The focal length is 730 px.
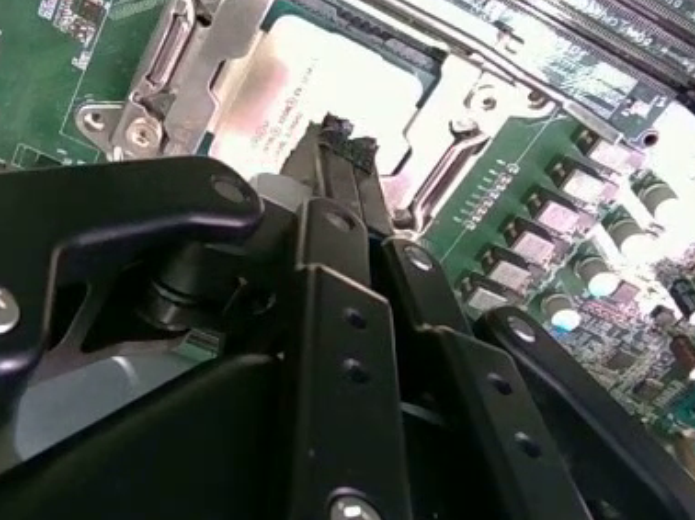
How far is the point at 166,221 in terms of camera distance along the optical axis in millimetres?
98

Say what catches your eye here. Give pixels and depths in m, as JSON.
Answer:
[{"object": "cpu", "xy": [306, 81], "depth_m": 0.165}]

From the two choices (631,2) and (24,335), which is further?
(631,2)

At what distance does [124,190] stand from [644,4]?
0.127m

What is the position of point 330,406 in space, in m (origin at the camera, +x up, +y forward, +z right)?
(-0.015, 0.077, -0.002)

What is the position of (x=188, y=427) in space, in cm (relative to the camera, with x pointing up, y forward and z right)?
(-1.7, 7.5, -1.6)

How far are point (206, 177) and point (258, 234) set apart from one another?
0.48 inches

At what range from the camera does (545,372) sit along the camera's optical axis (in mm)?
114

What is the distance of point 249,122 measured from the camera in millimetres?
171

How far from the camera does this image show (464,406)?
0.091 m

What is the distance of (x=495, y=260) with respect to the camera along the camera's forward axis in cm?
20.0

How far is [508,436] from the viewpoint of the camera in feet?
0.285

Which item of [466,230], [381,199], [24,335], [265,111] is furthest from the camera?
[466,230]

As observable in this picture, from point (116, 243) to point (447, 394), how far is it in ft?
0.153

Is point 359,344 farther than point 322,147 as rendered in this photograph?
No

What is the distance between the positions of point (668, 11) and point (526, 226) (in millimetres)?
61

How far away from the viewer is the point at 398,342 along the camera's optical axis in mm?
110

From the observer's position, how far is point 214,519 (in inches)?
2.63
